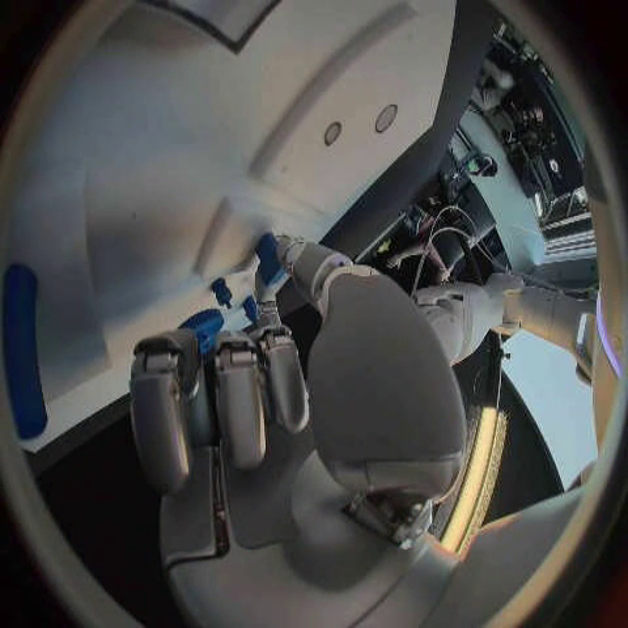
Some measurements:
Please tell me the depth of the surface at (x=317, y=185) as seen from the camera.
116 mm.
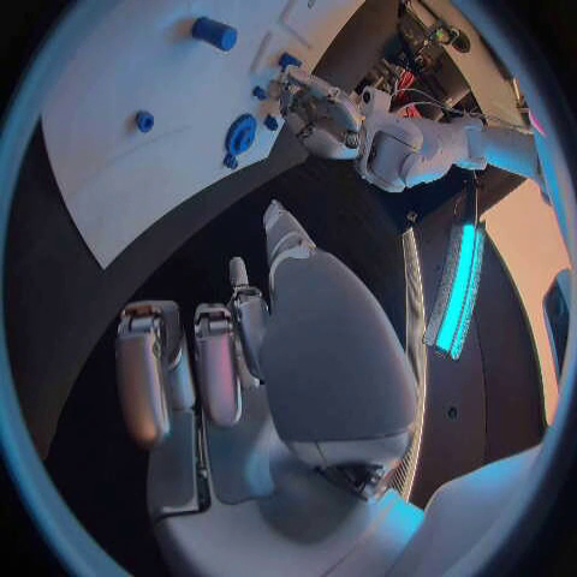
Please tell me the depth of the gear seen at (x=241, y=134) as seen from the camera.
200 mm.
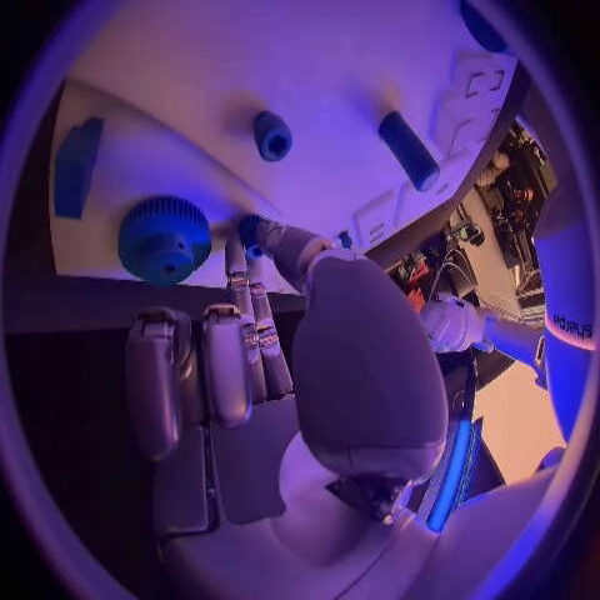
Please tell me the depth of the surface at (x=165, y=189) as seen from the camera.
64 mm.
